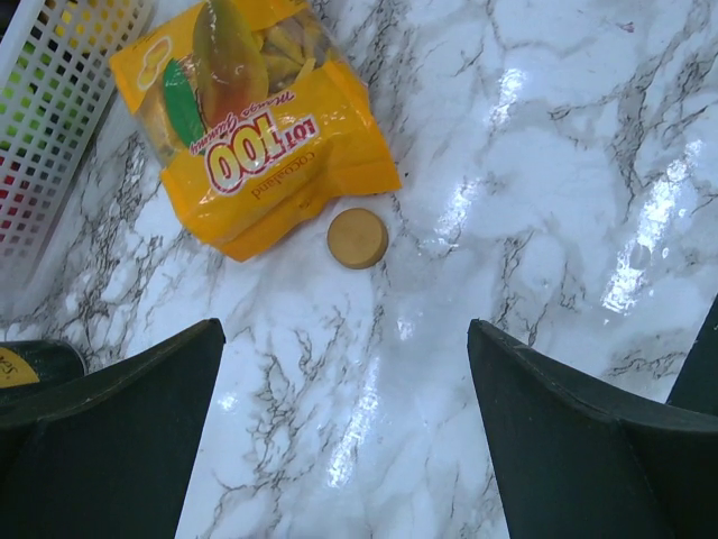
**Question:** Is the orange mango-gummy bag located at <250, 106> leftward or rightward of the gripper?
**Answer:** left

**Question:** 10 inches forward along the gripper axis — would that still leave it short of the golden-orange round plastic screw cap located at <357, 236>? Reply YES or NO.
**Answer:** NO

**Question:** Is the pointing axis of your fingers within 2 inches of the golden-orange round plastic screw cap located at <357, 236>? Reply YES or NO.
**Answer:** NO

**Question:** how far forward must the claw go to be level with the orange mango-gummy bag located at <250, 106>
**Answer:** 6.1 inches

